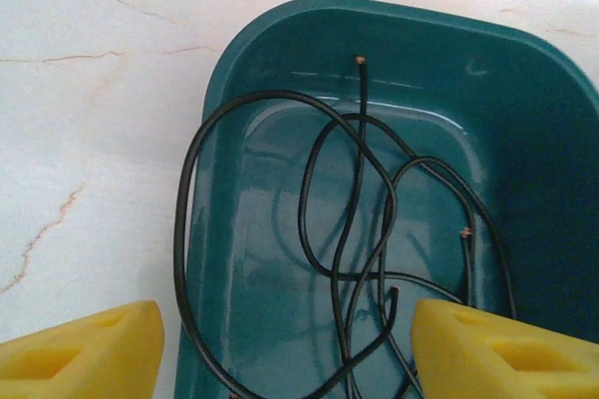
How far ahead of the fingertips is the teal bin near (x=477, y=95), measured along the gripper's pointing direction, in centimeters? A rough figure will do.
11 cm
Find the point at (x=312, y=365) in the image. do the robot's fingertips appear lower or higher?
higher
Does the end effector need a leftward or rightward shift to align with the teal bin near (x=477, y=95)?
right
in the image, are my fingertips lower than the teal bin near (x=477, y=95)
yes
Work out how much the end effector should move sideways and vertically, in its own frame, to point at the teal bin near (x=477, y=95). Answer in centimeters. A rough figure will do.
9 cm right and 3 cm up
